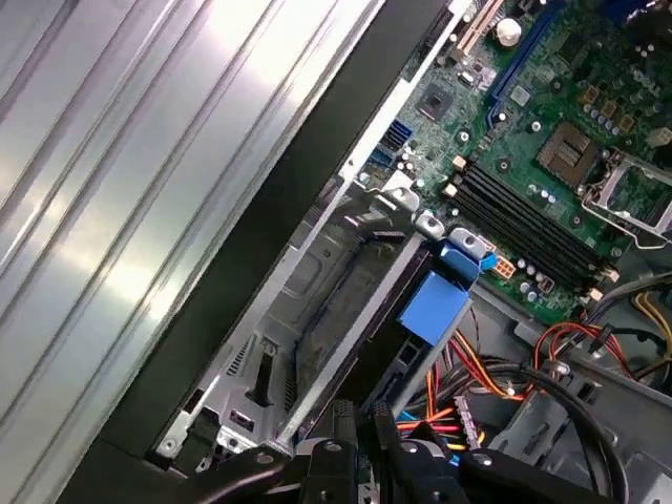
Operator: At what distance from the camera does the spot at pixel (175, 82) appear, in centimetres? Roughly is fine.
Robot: 31 centimetres.
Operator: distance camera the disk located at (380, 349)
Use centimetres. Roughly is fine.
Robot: 18 centimetres.
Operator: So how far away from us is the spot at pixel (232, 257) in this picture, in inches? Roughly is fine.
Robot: 6 inches.
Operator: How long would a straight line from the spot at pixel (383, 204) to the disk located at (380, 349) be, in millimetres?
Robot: 64 millimetres.
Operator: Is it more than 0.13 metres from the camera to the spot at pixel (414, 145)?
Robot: Yes.
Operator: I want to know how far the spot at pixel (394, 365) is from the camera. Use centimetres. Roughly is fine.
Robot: 18 centimetres.
